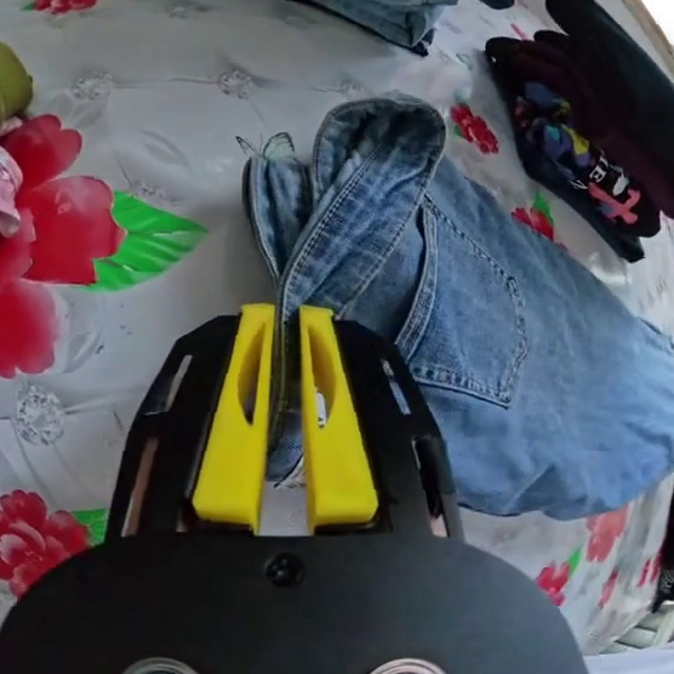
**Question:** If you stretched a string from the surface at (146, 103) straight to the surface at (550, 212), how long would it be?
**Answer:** approximately 46.1 cm

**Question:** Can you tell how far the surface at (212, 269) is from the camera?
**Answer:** approximately 18.7 cm

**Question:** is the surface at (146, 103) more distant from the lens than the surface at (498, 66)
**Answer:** no

